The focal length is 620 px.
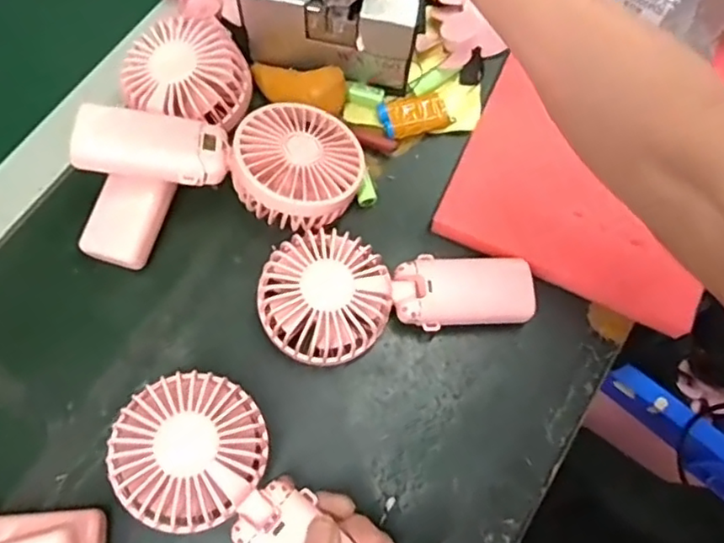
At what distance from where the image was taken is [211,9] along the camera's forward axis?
1.616 ft

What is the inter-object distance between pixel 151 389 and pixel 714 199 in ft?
1.054

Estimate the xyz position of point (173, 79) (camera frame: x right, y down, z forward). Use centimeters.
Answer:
(-12.9, -13.2, 42.8)

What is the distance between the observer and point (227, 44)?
0.444 m

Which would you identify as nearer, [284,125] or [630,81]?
[630,81]

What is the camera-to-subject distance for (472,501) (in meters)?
0.402

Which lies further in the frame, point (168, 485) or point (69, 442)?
point (69, 442)

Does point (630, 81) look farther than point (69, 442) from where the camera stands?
No

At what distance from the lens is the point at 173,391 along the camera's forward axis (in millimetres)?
353

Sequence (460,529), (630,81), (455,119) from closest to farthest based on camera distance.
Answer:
(630,81)
(460,529)
(455,119)

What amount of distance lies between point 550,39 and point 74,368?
35.2cm

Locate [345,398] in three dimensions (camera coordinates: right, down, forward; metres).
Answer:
(-0.011, 0.086, 0.419)

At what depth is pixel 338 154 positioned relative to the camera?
0.427m

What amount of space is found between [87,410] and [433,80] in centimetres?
34.2

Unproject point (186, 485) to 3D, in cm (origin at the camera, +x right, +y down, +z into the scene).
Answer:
(-9.4, 11.5, 33.4)

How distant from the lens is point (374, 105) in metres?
0.479

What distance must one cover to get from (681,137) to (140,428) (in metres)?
0.326

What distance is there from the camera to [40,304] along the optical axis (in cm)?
41.9

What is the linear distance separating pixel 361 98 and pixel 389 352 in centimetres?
19.7

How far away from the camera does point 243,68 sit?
0.450 meters

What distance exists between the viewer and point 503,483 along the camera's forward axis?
0.406m

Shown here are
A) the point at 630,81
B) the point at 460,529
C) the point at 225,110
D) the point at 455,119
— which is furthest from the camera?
the point at 455,119

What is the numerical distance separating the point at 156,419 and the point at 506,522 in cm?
22.7
